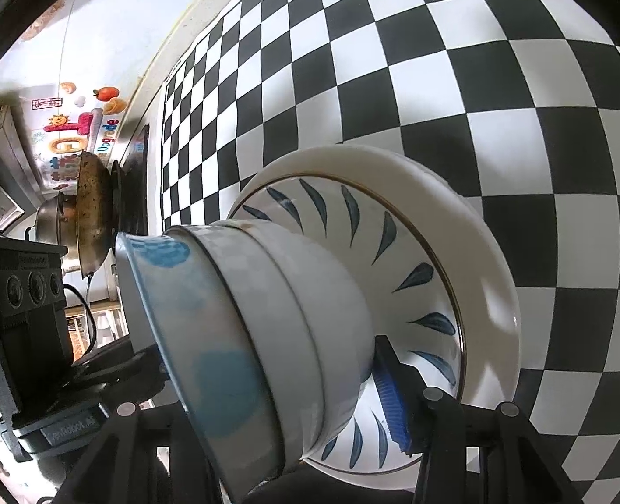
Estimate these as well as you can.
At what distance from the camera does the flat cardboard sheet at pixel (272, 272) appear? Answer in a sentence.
There isn't a flat cardboard sheet in this view.
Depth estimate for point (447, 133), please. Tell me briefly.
Close to 110 millimeters.
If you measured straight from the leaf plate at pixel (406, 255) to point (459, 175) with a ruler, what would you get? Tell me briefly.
Best guess: 49 millimeters.
